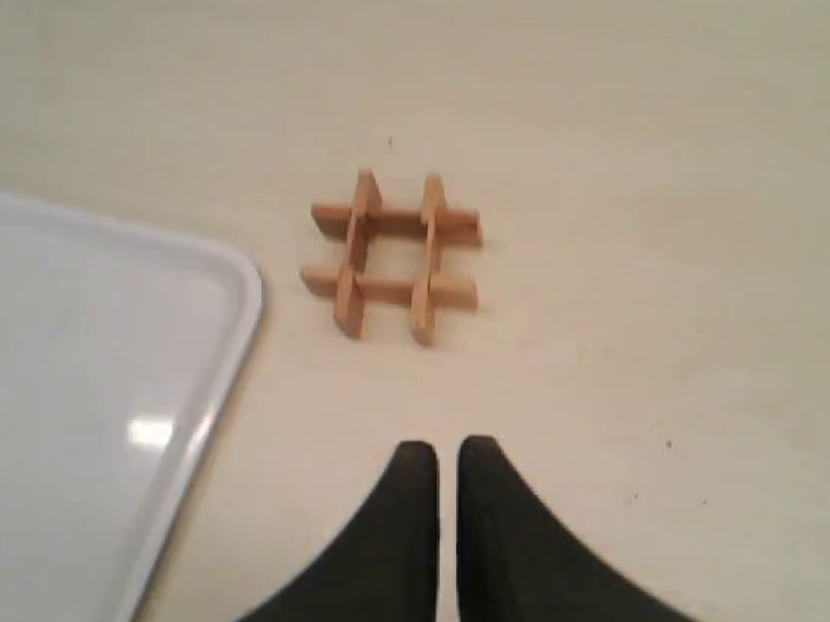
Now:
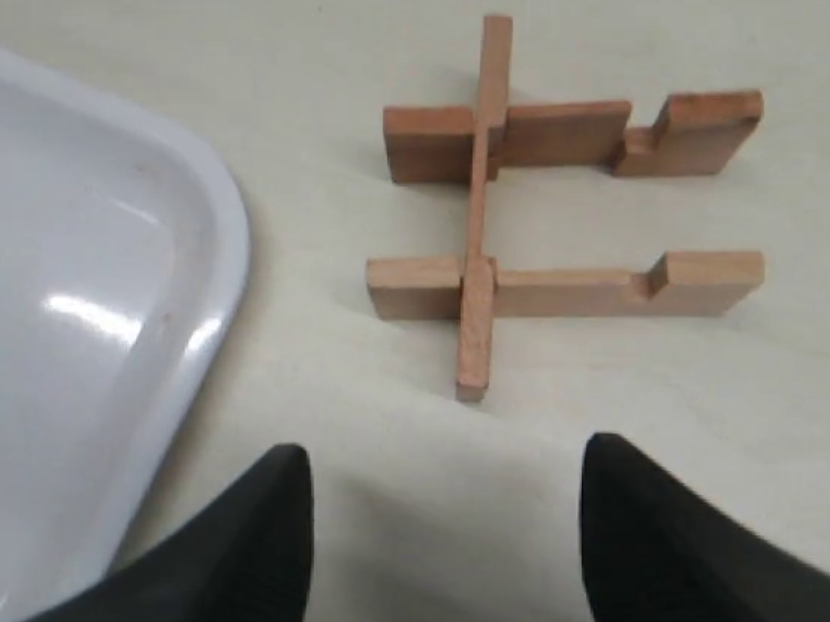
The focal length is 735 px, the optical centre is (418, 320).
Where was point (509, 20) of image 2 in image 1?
[370, 173]
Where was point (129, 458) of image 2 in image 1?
[215, 394]
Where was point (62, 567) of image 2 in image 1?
[189, 448]
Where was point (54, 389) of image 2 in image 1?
[178, 371]
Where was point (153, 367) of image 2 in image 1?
[223, 353]
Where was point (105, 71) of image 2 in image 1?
[188, 221]
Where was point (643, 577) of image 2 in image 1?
on the gripper
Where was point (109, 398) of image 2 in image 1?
[204, 371]
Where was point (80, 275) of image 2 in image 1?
[185, 317]
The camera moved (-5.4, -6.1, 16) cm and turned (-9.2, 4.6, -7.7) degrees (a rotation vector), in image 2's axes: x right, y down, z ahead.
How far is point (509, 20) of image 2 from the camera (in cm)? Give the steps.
In image 1: (370, 173)
Lens distortion: small
With the camera's turn undone = (370, 173) rotated by (9.2, -4.6, 7.7) degrees = (336, 34)
Disparity in x = 336 - 509 = -173 px
Pixels from centre = 336 - 418 = -82 px
Depth = (focal length · move right - pixels from centre · move ahead) / disparity = (735 · (-5.4) - (-82) · 16) / (-173) = (-3969 - (-1312)) / (-173) = -2657 / (-173) = 15.4 cm
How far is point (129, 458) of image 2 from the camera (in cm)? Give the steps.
In image 1: (215, 394)
Lens distortion: small
With the camera's turn undone = (215, 394) rotated by (9.2, -4.6, 7.7) degrees = (150, 244)
Disparity in y = 244 - 458 = -214 px
Pixels from centre = 244 - 320 = -76 px
Depth = (focal length · move down - pixels from centre · move ahead) / disparity = (735 · (-6.1) - (-76) · 16) / (-214) = (-4483.5 - (-1216)) / (-214) = -3267.5 / (-214) = 15.3 cm
